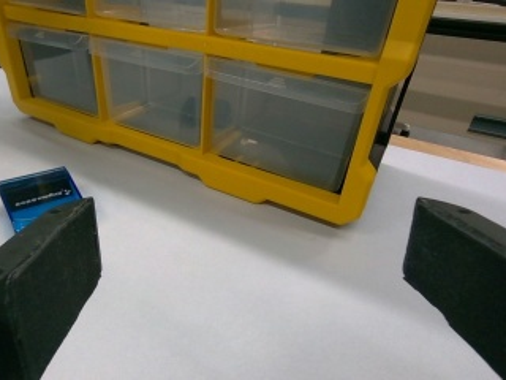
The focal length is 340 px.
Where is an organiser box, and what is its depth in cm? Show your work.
Pixel: (286, 114)
Opposite edges: (213, 111), (355, 139)
Apparent span = sqrt((355 - 213)**2 + (139 - 111)**2) = 145 px
Physical span ~ 11.1 cm
Depth = focal length * physical span / apparent span = 340 * 11.1 / 145 = 26.0 cm
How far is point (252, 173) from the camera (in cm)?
27.6
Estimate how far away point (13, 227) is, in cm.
22.4
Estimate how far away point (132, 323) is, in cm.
18.0
